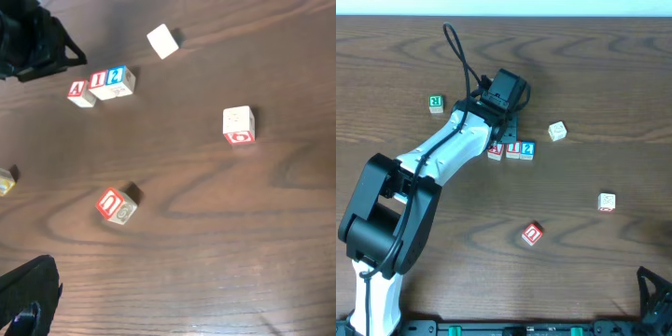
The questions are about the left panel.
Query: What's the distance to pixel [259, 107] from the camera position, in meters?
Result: 0.350
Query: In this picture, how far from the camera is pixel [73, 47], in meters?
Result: 0.449
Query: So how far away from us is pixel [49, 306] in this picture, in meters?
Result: 0.096
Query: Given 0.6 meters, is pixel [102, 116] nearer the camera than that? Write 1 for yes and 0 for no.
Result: 1
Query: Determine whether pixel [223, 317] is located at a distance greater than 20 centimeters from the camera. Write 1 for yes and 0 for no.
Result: 1
